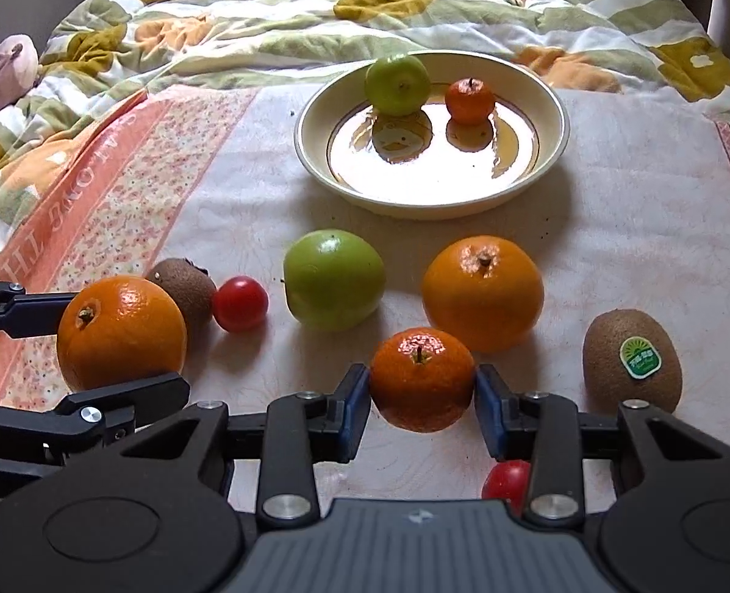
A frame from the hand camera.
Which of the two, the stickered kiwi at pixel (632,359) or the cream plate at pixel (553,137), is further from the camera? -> The cream plate.
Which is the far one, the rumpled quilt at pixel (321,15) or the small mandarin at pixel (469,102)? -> Probably the rumpled quilt.
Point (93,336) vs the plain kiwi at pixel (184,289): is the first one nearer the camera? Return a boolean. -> true
